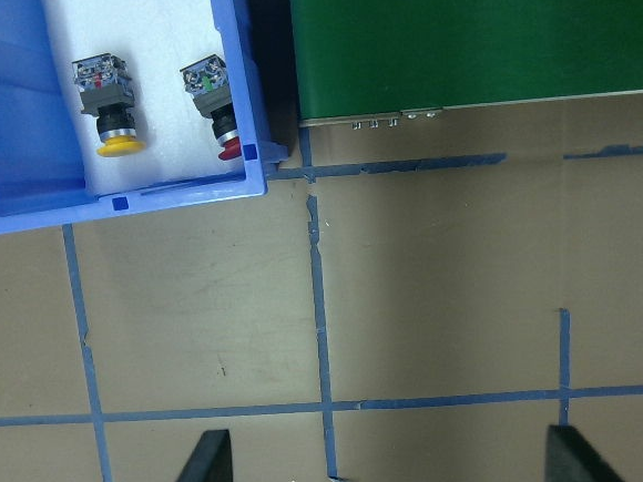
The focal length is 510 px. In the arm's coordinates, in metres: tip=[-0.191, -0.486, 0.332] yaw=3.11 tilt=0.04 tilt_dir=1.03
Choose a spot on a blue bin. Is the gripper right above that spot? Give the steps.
Blue bin: at (37, 190)
Where the gripper would land: (365, 264)
Offset right in the picture: about -0.258 m
Offset up in the picture: about 0.079 m
Picture right, in the arm's axes = (cos(yaw), sin(yaw)) = (cos(3.11), sin(3.11)) = (-1.000, 0.032)
Picture up, in the arm's axes = (-sin(yaw), cos(yaw)) = (-0.032, -1.000)
Move = offset right * picture right + offset up * picture up = -0.258 * (-1.000, 0.032) + 0.079 * (-0.032, -1.000) = (0.255, -0.087) m
New position = tip + move = (-0.191, -0.486) + (0.255, -0.087) = (0.064, -0.573) m
Distance to move = sqrt(0.255^2 + (-0.087)^2) = 0.269 m
Lined up (within 0.02 m)? 0.269 >= 0.02, so no
